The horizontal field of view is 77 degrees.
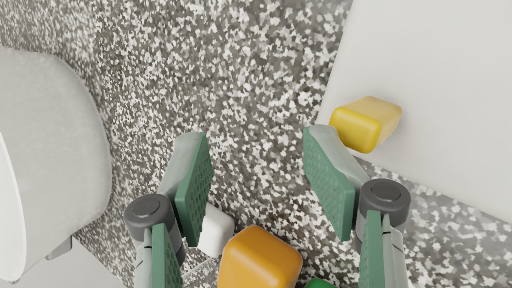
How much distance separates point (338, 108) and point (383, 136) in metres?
0.03

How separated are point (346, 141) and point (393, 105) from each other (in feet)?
0.14

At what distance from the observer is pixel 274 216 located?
32.6 cm

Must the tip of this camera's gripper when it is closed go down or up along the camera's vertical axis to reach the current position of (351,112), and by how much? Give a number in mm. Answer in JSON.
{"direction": "up", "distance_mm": 23}

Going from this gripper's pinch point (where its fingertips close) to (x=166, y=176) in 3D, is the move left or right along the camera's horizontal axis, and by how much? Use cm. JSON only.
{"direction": "left", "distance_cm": 3.5}

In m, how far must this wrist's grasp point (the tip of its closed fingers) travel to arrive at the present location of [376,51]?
0.09

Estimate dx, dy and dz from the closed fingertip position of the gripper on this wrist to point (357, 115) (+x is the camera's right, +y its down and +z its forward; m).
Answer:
(0.040, -0.022, -0.003)

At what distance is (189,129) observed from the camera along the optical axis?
1.201 ft

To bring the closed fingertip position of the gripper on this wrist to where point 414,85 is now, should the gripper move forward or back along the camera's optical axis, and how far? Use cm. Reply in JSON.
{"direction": "forward", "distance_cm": 2.3}

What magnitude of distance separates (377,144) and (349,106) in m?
0.02

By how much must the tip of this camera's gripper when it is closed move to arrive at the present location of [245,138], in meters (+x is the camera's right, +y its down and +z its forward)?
(-0.013, -0.015, 0.187)

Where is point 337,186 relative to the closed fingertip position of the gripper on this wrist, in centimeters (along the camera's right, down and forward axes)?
(2.5, 0.4, -2.9)

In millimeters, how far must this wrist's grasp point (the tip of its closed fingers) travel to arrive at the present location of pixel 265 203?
199

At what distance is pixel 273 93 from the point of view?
0.29 metres

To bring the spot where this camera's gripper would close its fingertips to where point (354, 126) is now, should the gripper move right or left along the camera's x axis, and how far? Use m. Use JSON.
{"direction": "right", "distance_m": 0.038}

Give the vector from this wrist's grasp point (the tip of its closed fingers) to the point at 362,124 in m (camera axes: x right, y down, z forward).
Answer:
(0.041, -0.018, -0.005)

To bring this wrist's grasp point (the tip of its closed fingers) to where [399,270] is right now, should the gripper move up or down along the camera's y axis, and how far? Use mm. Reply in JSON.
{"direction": "down", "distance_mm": 23}

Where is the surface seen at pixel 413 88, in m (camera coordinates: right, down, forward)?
(0.078, -0.028, 0.160)

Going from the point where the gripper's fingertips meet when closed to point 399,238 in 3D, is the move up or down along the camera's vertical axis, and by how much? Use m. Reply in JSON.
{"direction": "down", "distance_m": 0.018}

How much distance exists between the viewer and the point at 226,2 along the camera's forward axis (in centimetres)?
29.8
